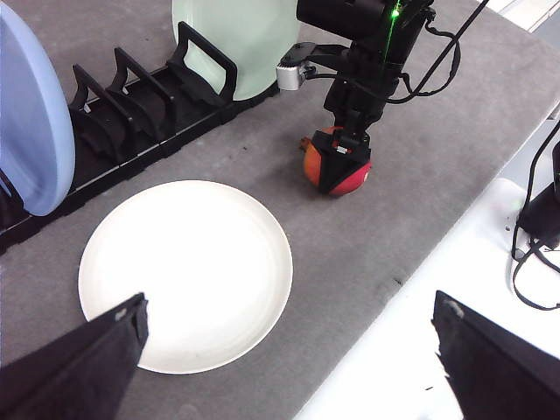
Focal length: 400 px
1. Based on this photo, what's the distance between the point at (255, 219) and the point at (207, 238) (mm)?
Close to 57 millimeters.
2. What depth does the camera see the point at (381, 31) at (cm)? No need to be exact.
I'd say 35 centimeters.
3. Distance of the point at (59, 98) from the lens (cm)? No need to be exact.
31 centimeters or so.
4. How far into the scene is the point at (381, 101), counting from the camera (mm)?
About 402 millimeters from the camera.
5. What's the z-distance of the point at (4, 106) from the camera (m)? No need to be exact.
Approximately 0.39 meters.
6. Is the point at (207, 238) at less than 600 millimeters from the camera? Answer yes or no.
Yes
